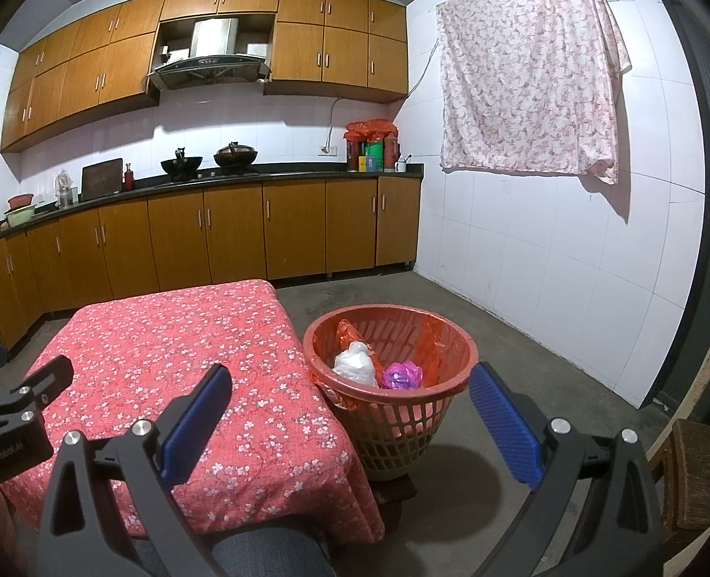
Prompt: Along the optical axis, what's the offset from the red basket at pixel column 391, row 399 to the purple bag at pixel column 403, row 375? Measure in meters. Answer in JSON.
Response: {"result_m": 0.114}

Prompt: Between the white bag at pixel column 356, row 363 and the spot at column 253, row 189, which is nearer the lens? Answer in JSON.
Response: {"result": "white bag at pixel column 356, row 363"}

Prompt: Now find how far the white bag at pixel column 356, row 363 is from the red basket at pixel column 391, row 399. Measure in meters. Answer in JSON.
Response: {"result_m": 0.082}

